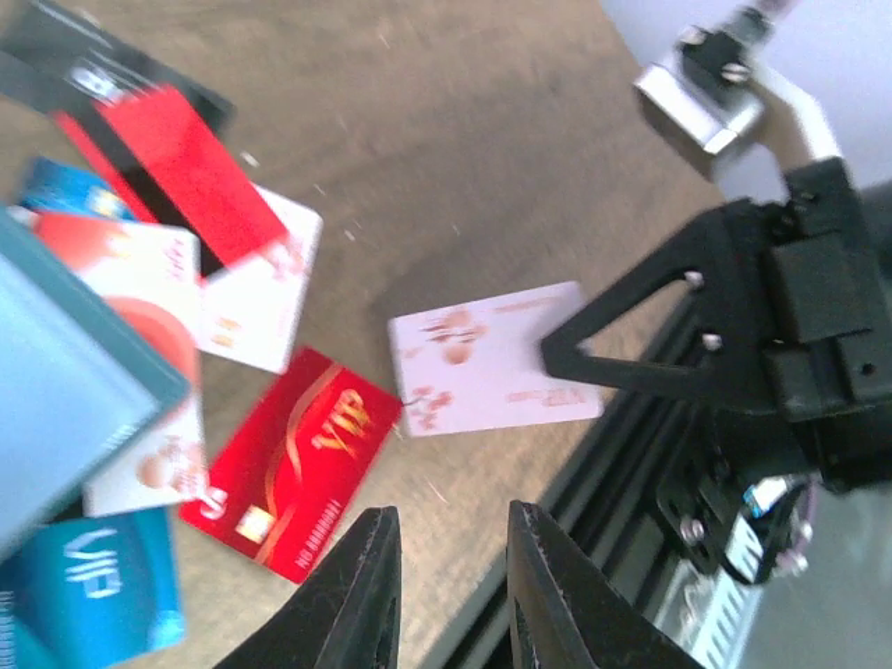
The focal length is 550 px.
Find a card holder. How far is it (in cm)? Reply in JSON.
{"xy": [85, 386], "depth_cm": 18.1}
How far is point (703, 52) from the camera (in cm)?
17.5
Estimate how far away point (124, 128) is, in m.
0.23
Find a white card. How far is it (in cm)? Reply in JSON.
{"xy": [252, 305], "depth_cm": 23.6}
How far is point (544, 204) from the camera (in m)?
0.38
